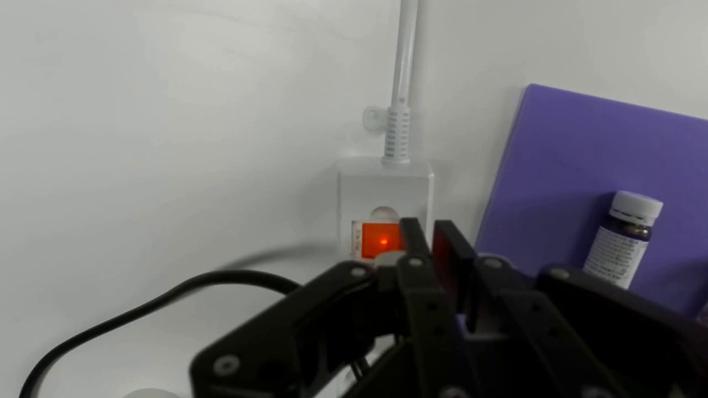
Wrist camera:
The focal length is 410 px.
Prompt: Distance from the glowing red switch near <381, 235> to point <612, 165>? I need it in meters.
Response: 0.140 m

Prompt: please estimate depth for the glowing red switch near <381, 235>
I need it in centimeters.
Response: 20.9 cm

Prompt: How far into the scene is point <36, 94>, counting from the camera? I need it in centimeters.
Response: 23.4 cm

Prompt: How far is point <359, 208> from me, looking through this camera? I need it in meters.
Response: 0.206 m

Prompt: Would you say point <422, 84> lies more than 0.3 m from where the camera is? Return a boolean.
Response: False

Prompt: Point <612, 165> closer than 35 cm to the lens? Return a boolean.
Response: True

